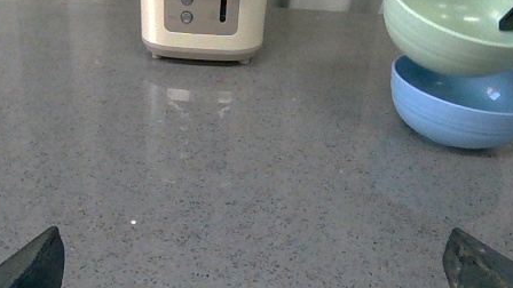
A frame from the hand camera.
**Question:** How far is the fingertip position from the blue bowl @ (460, 112)?
**Answer:** 32.8 cm.

**Question:** Side of the green bowl @ (444, 5) with respect to the end effector: left or right?
**Answer:** Right.

**Question:** How far forward until the jaws are level with the green bowl @ (444, 5)?
**Answer:** That'd be 37.2 cm.

